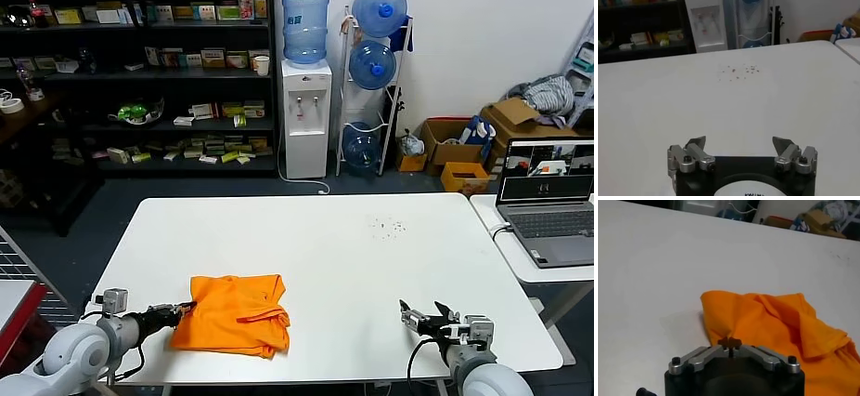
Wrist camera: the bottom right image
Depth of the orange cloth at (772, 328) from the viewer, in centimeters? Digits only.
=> 28.5
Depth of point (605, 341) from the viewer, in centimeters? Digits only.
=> 20.5
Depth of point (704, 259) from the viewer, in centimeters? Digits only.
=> 38.0
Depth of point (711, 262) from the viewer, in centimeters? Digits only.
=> 38.2
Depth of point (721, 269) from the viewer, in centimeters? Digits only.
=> 37.7
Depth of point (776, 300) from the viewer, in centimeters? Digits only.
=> 29.9
